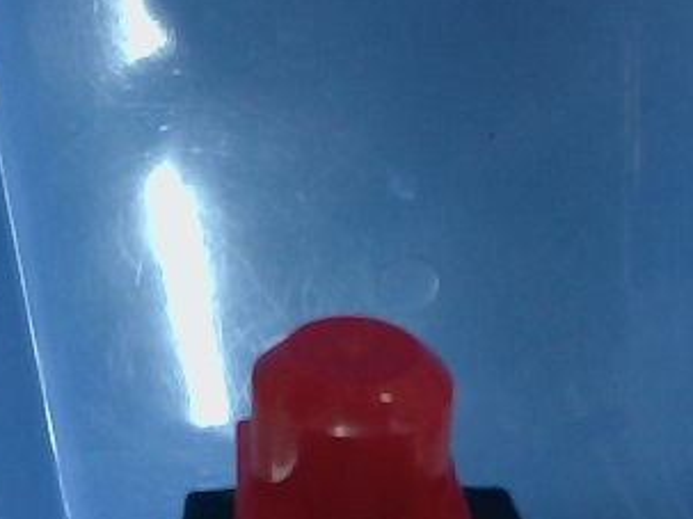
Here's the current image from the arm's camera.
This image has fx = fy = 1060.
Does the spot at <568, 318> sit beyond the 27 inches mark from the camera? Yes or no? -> No.
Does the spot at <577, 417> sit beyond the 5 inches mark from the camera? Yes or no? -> Yes.
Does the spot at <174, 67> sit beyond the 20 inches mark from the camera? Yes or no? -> No.
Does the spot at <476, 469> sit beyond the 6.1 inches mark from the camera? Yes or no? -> Yes.
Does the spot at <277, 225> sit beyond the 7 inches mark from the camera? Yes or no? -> Yes.
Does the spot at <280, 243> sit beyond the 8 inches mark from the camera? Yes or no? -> Yes.
